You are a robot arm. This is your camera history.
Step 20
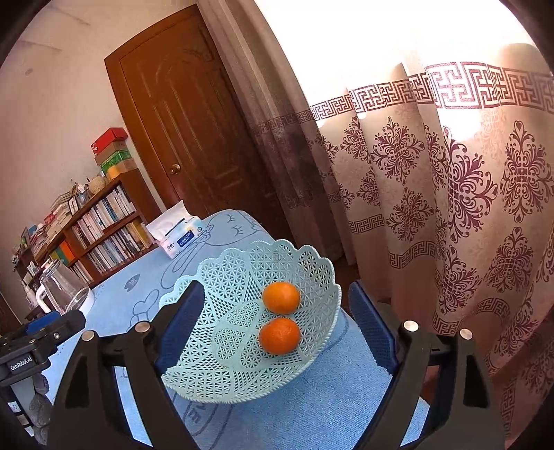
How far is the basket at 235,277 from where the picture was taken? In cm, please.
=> Looks like 29.4 centimetres.
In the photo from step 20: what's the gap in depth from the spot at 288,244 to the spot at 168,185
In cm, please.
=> Close to 107.4 centimetres.
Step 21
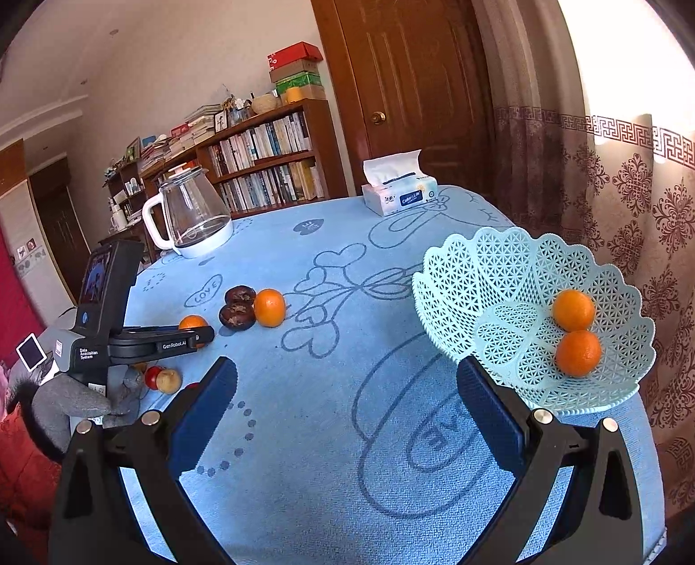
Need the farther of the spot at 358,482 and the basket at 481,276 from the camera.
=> The basket at 481,276 is the farther one.
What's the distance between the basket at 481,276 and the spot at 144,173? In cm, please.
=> Just about 242.3 centimetres.
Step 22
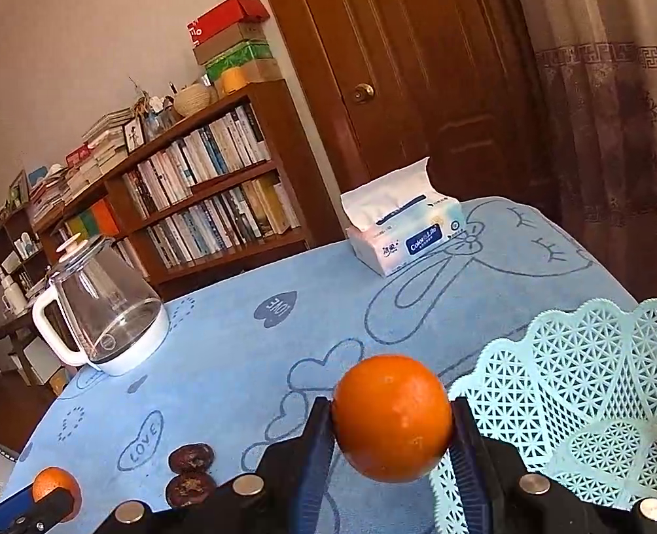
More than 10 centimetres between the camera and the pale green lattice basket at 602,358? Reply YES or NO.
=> YES.
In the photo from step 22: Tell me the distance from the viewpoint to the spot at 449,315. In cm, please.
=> Close to 36.0 centimetres.
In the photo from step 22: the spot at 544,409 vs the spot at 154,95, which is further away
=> The spot at 154,95.
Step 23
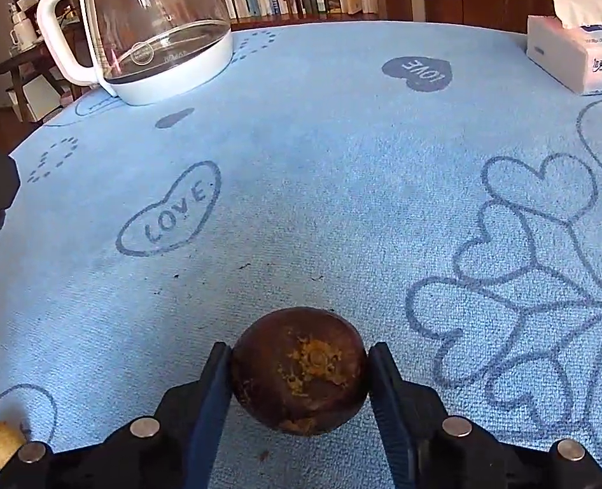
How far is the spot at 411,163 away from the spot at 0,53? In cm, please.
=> That's roughly 438.8 centimetres.
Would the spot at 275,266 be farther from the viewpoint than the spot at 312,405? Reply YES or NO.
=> YES.
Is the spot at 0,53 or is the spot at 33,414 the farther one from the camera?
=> That would be the spot at 0,53.
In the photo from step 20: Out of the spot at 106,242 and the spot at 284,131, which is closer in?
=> The spot at 284,131 is closer.
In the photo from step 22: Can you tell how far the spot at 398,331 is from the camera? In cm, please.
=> Somewhere near 36.9 centimetres.
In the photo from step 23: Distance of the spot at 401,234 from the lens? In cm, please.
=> The spot at 401,234 sits about 18.9 centimetres away.
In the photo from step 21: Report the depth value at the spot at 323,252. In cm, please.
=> About 41.5 centimetres from the camera.
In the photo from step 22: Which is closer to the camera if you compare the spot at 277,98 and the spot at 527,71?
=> The spot at 527,71 is nearer.
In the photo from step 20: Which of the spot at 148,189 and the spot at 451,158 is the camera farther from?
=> It's the spot at 148,189.
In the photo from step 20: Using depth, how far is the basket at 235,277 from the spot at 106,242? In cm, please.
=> It's about 152.6 centimetres.
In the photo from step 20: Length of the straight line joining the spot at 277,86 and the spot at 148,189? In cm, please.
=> approx 110.6 centimetres
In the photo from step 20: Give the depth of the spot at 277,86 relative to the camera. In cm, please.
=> Estimated at 80.1 centimetres.
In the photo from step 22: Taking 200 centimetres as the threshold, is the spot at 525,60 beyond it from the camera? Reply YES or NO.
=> NO.
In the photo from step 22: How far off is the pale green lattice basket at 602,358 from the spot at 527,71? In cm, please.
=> Roughly 121.4 centimetres.
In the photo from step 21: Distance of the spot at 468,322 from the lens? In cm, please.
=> That's 22.8 centimetres.
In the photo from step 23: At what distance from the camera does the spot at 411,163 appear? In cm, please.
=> 22.4 centimetres.
